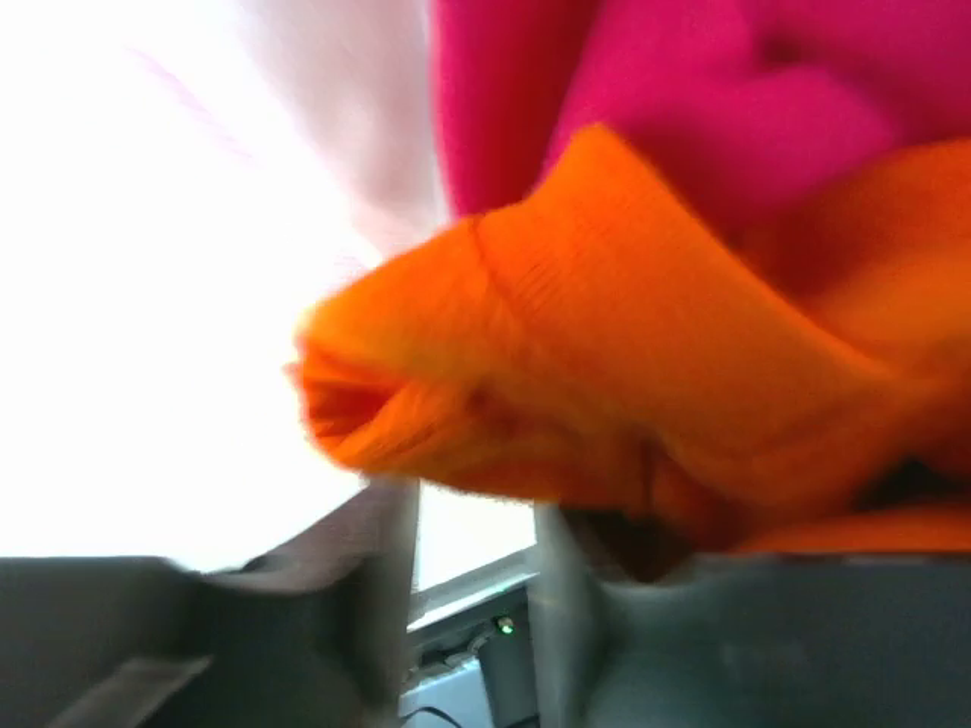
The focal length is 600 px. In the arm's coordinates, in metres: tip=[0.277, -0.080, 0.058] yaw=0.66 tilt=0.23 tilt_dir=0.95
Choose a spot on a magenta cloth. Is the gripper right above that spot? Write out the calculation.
Magenta cloth: pixel (756, 99)
Going straight down, the gripper lands at: (438, 316)
Error right in the picture: about 0.054 m
Error up in the picture: about 0.080 m
Picture right, in the arm's axes = (cos(yaw), sin(yaw)) = (cos(0.66), sin(0.66)) = (0.790, 0.613)
Picture up, in the arm's axes = (-sin(yaw), cos(yaw)) = (-0.613, 0.790)
Move = error right * picture right + error up * picture up = 0.054 * (0.790, 0.613) + 0.080 * (-0.613, 0.790) = (-0.006, 0.096) m
Target = tip + move = (0.277, -0.080) + (-0.006, 0.096) = (0.271, 0.016) m
Length of the move = sqrt((-0.006)^2 + 0.096^2) = 0.096 m
Lined up (within 0.02 m)? 0.096 >= 0.02, so no
